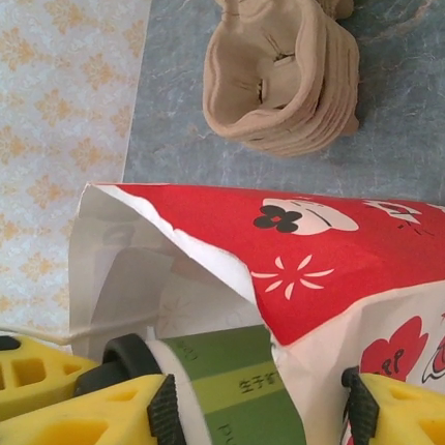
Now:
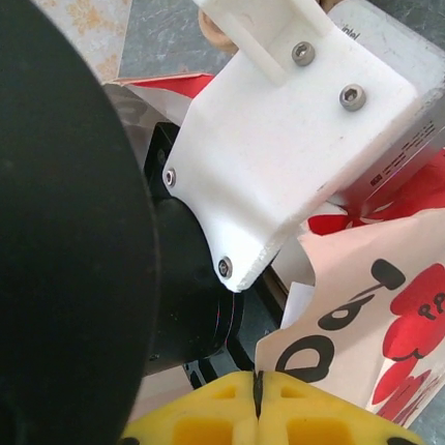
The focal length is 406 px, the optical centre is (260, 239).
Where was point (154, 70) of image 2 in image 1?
[165, 127]
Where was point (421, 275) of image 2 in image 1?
out of view
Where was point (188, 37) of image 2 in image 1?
[196, 97]
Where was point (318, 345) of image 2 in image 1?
moved
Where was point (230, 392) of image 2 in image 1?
moved
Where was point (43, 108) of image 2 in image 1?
moved
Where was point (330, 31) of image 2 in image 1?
moved
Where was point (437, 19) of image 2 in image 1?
[437, 99]
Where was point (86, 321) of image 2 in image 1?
moved
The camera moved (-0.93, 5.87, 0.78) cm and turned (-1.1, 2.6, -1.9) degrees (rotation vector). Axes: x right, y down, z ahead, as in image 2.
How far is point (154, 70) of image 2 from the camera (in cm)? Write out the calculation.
In image 1: (165, 127)
Lens distortion: small
With the camera's turn undone = (165, 127) rotated by (1.1, -2.6, 1.9) degrees = (149, 114)
Disparity in y = 114 - 70 = 44 px
Pixels from centre = 114 - 239 = -125 px
Depth = (focal length * move down - pixels from centre * move ahead) / disparity = (406 * 5.87 - (-125) * 0.78) / 44 = (2383.22 - (-97.5)) / 44 = 2480.72 / 44 = 56.4 cm
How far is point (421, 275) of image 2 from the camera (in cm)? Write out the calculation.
In image 1: out of view, so can't triangulate
Depth by eye ≈ 12.7 cm
